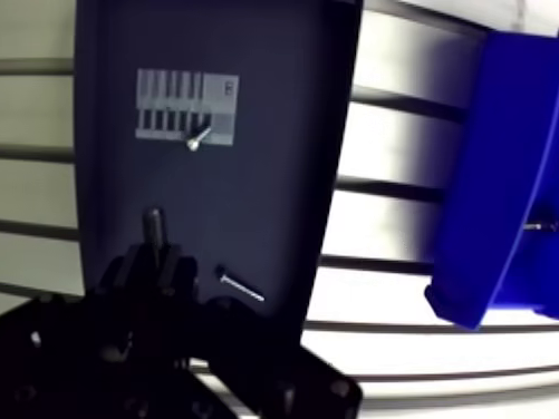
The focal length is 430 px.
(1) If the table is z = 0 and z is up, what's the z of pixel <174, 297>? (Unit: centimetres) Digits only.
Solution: 10.5
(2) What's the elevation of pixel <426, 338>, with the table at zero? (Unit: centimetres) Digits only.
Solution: 0.0
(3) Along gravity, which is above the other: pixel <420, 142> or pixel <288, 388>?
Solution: pixel <288, 388>
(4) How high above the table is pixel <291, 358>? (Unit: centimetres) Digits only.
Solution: 13.7
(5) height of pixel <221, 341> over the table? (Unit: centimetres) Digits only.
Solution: 12.3
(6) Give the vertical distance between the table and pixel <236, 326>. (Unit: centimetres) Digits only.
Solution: 12.2
